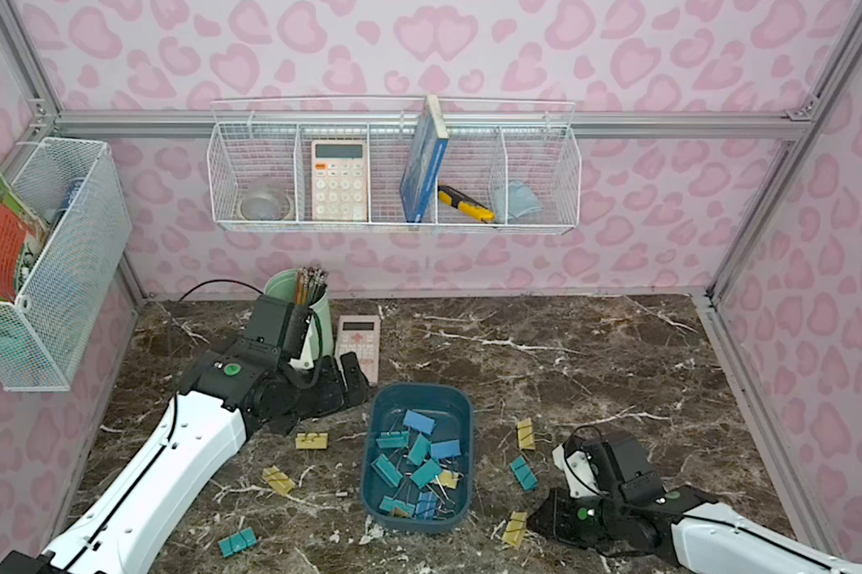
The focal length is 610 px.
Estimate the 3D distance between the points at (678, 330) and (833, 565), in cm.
73.6
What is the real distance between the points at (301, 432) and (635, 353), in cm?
63.4
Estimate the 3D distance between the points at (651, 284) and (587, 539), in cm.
68.1
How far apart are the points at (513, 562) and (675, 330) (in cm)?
57.9
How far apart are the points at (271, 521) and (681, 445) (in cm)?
67.9
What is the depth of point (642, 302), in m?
1.222
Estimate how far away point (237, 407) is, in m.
0.542
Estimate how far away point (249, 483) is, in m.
0.974
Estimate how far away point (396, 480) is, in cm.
95.7
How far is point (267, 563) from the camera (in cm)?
88.8
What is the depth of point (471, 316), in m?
1.203
